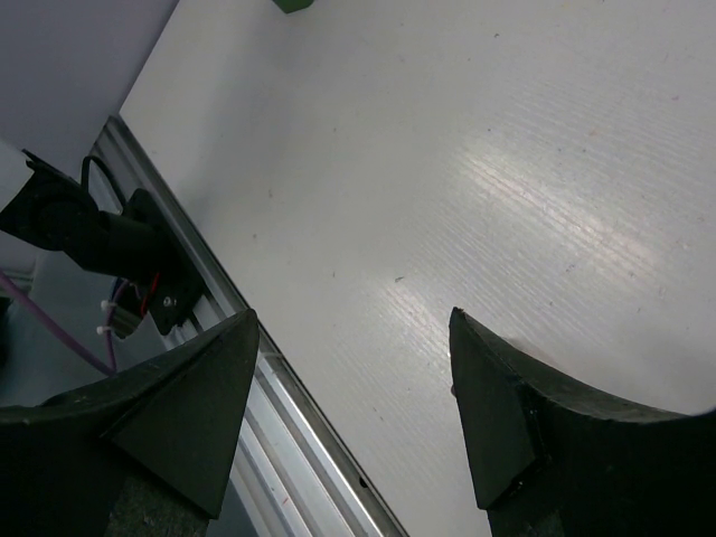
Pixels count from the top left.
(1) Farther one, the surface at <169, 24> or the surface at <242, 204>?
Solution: Probably the surface at <169, 24>.
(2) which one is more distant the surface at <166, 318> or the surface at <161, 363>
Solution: The surface at <166, 318>, by depth.
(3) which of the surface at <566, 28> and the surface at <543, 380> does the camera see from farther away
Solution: The surface at <566, 28> is the farther one.
